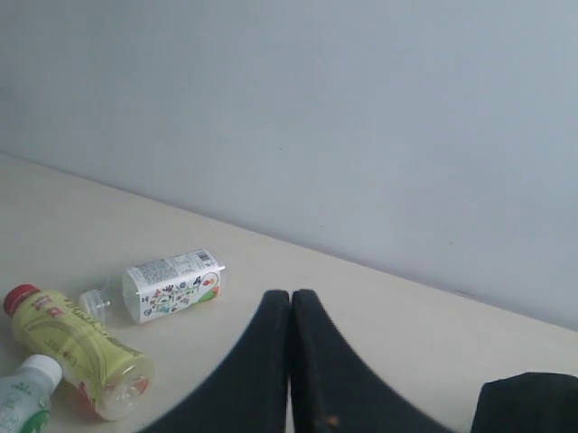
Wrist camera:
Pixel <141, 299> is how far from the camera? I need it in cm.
about 54.3 cm

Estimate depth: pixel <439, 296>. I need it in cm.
about 72.4 cm

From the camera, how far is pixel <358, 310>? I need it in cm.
about 66.0 cm

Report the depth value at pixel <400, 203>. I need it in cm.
about 71.2 cm

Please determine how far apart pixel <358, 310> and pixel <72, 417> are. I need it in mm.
about 388 mm

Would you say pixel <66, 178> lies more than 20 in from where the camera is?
yep

